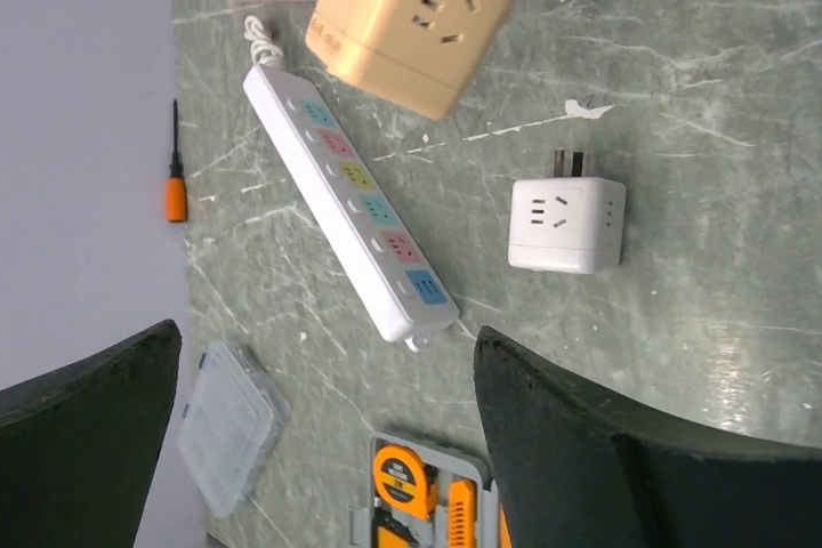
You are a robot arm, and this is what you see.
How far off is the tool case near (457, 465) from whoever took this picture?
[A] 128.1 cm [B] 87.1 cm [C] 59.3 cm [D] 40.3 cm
[D] 40.3 cm
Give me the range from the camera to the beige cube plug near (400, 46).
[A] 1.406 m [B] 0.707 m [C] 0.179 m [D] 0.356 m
[C] 0.179 m
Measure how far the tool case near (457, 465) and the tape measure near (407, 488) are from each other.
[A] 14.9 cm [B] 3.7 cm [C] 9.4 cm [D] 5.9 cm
[D] 5.9 cm
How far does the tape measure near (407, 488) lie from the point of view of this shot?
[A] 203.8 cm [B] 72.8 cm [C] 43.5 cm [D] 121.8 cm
[C] 43.5 cm
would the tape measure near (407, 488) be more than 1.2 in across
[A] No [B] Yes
[B] Yes
